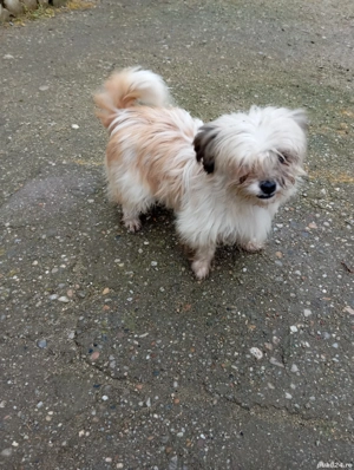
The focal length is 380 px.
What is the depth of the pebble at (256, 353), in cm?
82.2
